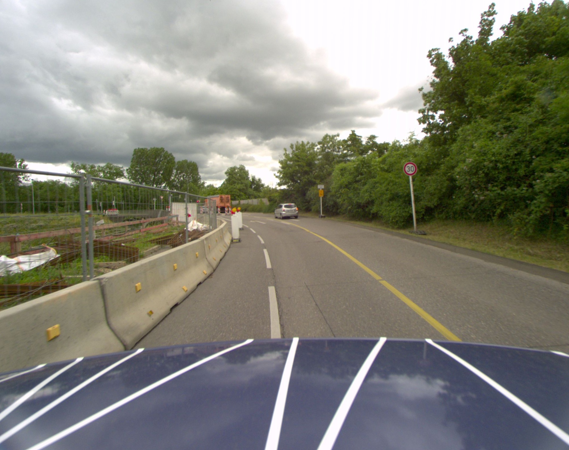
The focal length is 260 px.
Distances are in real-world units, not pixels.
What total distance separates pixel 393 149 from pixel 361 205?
5038 mm

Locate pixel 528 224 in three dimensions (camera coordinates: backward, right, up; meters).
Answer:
(-6.65, 6.60, 0.00)

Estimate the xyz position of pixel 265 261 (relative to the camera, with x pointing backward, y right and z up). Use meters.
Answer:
(-8.04, -0.55, -1.11)

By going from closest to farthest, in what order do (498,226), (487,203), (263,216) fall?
(487,203) < (498,226) < (263,216)

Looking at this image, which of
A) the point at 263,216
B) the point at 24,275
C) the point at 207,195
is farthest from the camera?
the point at 207,195

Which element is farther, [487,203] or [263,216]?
[263,216]

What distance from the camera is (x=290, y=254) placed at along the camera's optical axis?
29.2ft

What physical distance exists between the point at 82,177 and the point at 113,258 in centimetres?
9070

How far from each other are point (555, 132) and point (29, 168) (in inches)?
4442

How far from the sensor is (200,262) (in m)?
6.18

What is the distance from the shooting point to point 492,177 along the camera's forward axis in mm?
7294

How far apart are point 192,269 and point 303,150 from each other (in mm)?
34792

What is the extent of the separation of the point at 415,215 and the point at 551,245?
673cm

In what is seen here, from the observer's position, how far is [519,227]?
7120mm

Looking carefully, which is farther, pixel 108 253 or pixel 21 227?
pixel 21 227

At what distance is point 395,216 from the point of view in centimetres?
1277

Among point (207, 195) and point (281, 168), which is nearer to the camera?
point (281, 168)

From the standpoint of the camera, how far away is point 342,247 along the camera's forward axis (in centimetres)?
973

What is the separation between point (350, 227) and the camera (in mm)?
16186

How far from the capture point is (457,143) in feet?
30.1

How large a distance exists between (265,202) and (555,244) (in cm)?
4280

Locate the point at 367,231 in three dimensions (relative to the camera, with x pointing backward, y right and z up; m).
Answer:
(-13.91, 4.55, -0.35)

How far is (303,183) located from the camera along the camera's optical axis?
102ft
